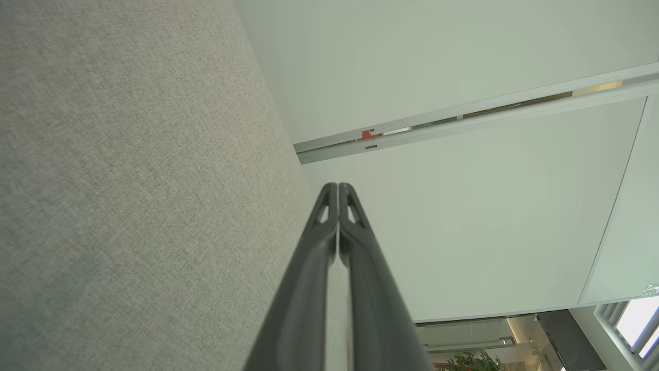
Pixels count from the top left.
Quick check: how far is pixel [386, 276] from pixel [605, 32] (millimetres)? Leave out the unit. 848
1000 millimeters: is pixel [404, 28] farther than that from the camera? no
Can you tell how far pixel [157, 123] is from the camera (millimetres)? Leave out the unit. 179
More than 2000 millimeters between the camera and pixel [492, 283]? no
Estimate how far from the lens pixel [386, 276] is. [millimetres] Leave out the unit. 64
